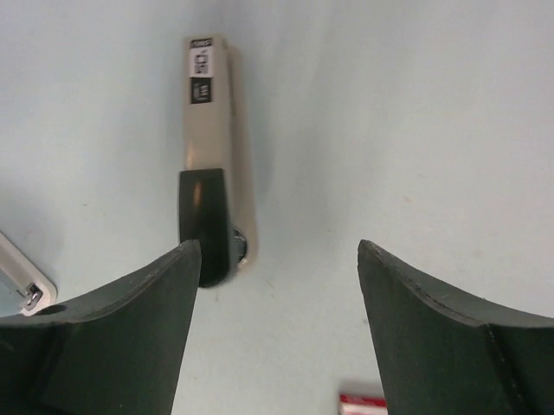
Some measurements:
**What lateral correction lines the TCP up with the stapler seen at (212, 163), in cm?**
3.4 to the left

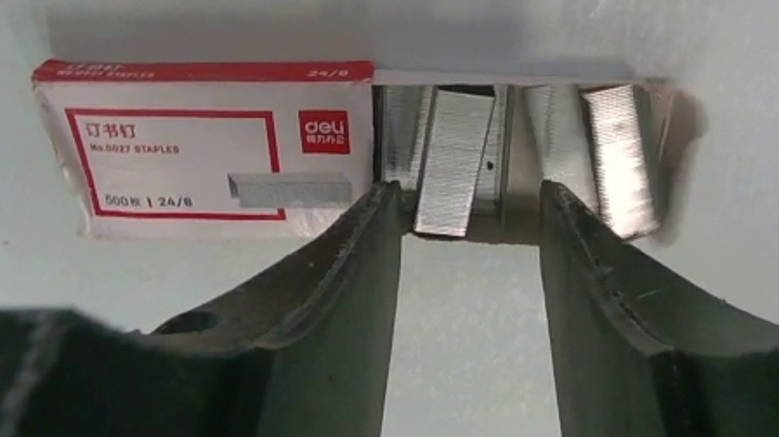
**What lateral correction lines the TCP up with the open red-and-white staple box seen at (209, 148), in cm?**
5.2 to the left

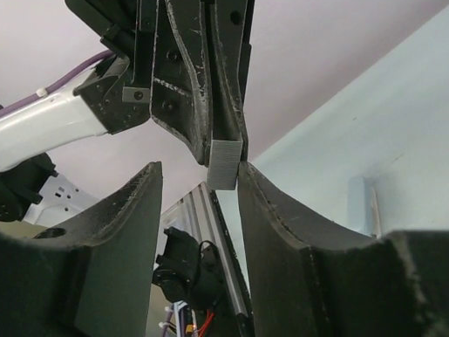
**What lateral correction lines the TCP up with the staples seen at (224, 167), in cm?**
1.2 to the right

